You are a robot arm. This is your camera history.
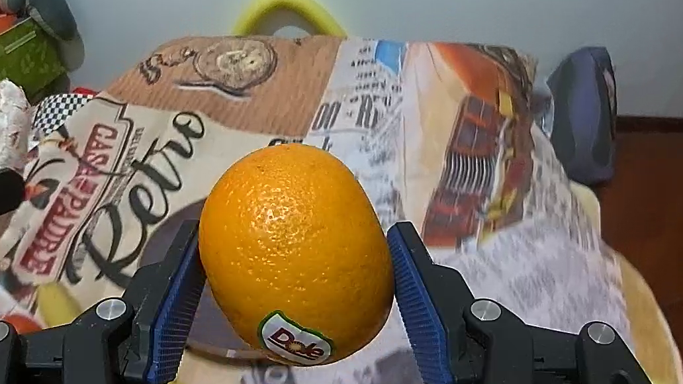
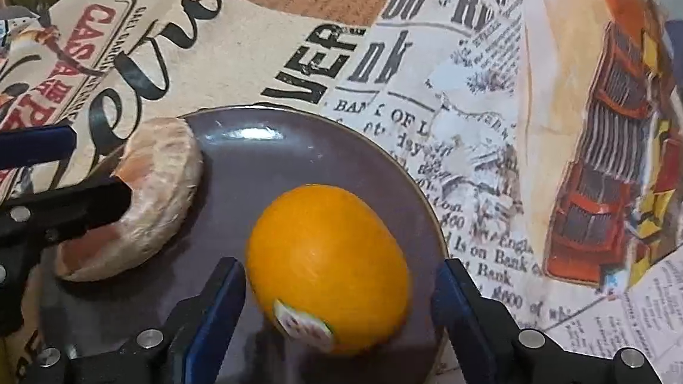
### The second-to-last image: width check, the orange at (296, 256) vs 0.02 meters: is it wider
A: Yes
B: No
A

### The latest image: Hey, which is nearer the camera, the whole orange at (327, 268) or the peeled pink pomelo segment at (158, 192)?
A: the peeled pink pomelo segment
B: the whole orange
B

